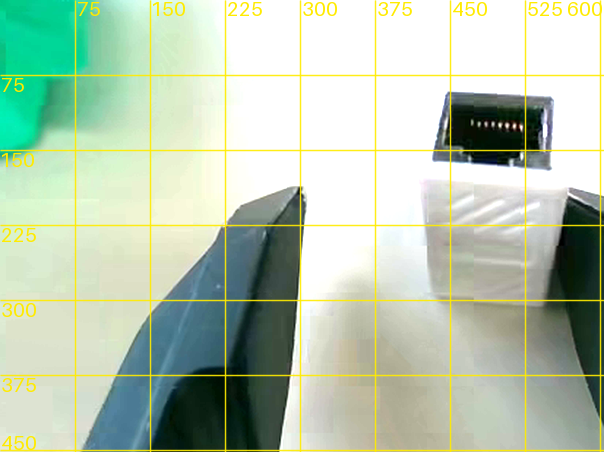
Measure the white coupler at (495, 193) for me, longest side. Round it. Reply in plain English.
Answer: close to 4 centimetres
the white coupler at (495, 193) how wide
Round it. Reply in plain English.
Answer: Looks like 2 centimetres.
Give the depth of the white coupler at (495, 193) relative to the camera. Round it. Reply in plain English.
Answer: Roughly 8 centimetres from the viewpoint.
